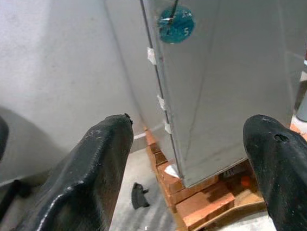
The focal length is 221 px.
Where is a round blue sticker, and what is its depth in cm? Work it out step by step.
Location: (176, 24)
Edge pixels: (174, 12), (179, 42)
Apparent span = √((179 - 174)² + (42 - 12)²) = 30 px
Physical span ≈ 5.4 cm
Depth = focal length × physical span / apparent span = 221 × 5.4 / 30 = 39.8 cm
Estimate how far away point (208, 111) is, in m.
0.551
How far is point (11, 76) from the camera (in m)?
0.779
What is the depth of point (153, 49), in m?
0.437
